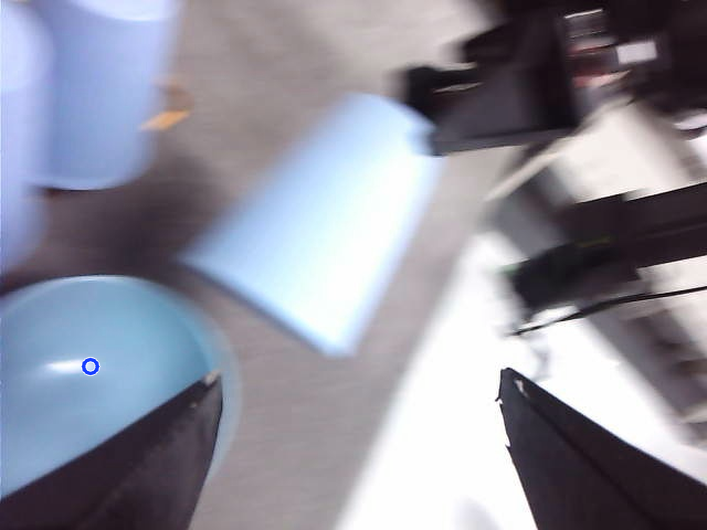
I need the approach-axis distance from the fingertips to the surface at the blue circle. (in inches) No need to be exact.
5
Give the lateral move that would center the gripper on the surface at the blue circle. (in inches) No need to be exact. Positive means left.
6
